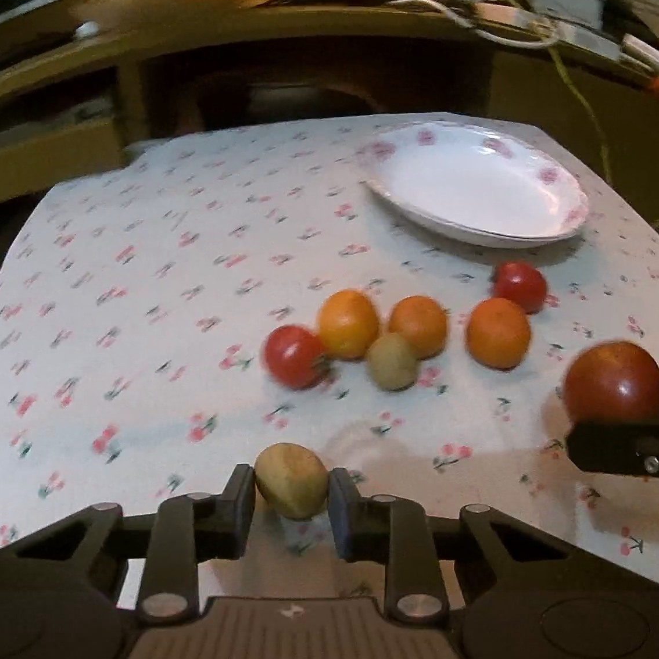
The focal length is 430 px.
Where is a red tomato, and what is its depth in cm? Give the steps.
Pixel: (292, 351)
Edges: (276, 329), (313, 384)
Span in pixels = √((313 - 276)² + (384 - 329)²) = 66 px
True span ≈ 3.0 cm
Distance from the camera = focal length × true span / span in pixels = 430 × 3.0 / 66 = 19.5 cm
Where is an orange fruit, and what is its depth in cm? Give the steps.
Pixel: (347, 317)
Edges: (333, 294), (363, 356)
Span in pixels = √((363 - 333)² + (356 - 294)²) = 69 px
True span ≈ 3.3 cm
Distance from the camera = focal length × true span / span in pixels = 430 × 3.3 / 69 = 20.6 cm
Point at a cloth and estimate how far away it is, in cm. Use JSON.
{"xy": [108, 372], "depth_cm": 21.3}
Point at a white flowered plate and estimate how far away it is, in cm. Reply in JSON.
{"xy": [476, 186], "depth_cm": 30.1}
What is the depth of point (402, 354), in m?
0.19
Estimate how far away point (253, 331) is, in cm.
22.8
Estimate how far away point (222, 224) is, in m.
0.29
